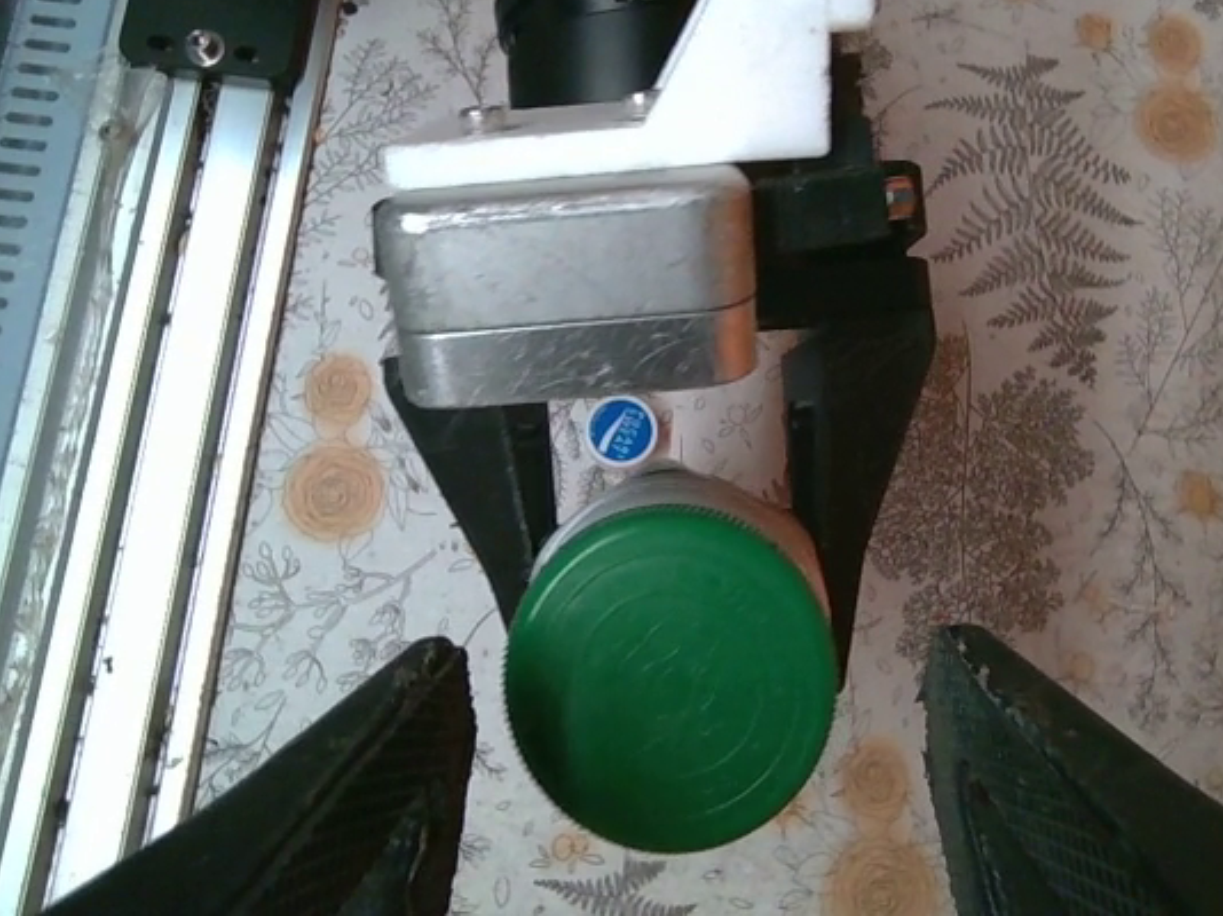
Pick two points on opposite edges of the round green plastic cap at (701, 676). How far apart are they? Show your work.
Actual size ≈ 3.9 cm
Endpoints: (523, 597), (828, 733)
Size in pixels = √((828 - 523)² + (733 - 597)²) = 334 px
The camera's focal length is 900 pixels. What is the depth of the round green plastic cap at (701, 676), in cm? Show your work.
Distance = focal length · actual size / size in pixels = 900 · 3.9 / 334 = 10.5 cm
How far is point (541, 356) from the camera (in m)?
0.10
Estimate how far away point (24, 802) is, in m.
0.32
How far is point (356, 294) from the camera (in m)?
0.37
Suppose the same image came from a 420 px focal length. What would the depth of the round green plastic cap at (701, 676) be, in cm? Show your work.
Distance = focal length · actual size / size in pixels = 420 · 3.9 / 334 = 4.9 cm
